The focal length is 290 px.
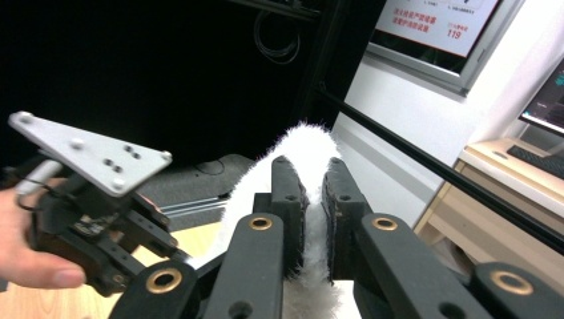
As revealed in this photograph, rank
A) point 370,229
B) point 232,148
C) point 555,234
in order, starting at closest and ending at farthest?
point 370,229
point 555,234
point 232,148

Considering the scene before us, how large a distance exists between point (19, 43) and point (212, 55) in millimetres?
686

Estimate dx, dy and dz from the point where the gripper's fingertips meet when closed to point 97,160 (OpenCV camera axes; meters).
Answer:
(-0.120, -0.006, 0.062)

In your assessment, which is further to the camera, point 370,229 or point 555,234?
point 555,234

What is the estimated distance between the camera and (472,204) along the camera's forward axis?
1.221m

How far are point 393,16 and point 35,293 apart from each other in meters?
1.525

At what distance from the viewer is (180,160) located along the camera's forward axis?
1.662 metres

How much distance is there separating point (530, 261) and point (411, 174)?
538 millimetres

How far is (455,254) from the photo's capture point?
1728mm

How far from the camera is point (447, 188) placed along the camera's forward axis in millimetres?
1290

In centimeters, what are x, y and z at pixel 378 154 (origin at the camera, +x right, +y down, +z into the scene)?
(51.7, -2.3, 154.0)

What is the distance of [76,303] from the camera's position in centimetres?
43.3

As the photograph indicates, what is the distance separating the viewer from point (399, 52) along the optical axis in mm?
1343

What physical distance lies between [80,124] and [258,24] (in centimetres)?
90.5

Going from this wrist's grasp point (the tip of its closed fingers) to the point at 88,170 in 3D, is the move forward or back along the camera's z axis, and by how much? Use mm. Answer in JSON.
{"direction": "forward", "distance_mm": 53}

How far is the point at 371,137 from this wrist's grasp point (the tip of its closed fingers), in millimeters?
1528

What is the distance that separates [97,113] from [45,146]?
1299 mm

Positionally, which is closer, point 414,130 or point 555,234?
point 555,234

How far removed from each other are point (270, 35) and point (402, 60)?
630 mm

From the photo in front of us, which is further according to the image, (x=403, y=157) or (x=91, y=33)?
(x=403, y=157)

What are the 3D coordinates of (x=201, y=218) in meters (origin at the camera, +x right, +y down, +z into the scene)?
(-0.429, 0.320, 1.552)

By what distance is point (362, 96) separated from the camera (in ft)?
5.102

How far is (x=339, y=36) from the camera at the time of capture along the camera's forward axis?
1.297 metres

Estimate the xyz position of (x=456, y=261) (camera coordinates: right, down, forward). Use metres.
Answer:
(1.030, 0.600, 1.684)

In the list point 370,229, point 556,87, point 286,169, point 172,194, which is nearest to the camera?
point 370,229

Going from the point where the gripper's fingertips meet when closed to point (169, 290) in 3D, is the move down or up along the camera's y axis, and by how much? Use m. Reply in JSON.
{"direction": "down", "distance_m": 0.017}

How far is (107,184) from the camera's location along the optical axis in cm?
16.9
